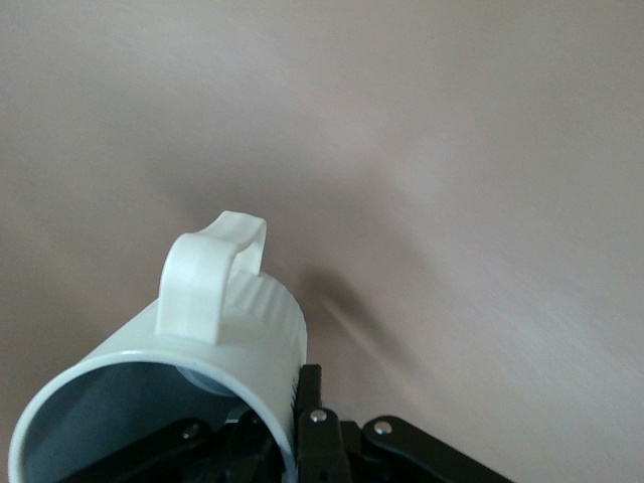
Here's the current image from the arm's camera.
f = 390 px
Which object, point (531, 98) or point (197, 76), has more distance to the camera?
point (197, 76)
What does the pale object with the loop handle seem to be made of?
Smooth plastic
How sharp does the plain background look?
Soft and blurry
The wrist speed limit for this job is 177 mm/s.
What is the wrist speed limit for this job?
The wrist speed limit is 177 mm/s.
Depth-wise, which is further back, the cup at pixel (217, 346) or point (35, 225)?
point (35, 225)
Of point (619, 423) and point (55, 121), which is a longer way from the camera?
point (55, 121)
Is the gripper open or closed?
The gripper is closed on the wall of the pale cup, with one finger inside it and one outside.
Give the depth of point (396, 123) relative to the camera.
21.8 centimetres
